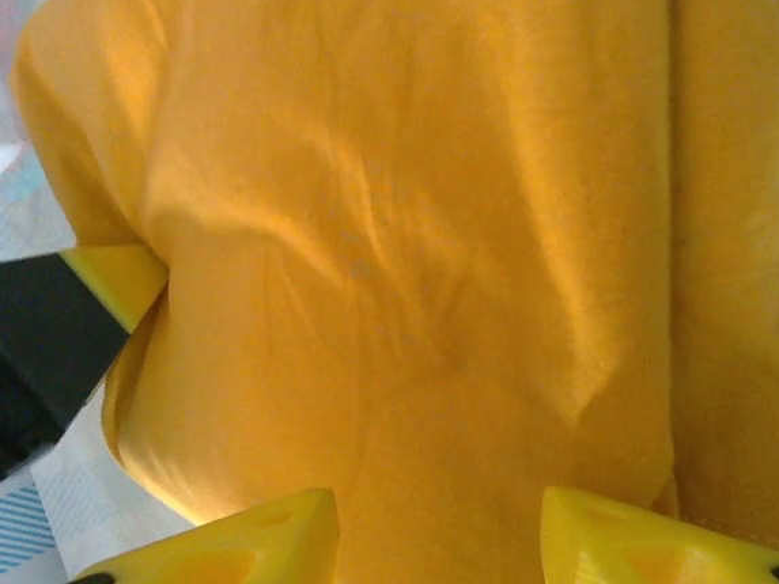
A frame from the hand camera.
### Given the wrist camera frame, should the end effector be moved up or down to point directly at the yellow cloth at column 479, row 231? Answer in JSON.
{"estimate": "up"}

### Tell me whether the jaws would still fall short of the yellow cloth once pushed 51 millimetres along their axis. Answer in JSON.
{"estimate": false}

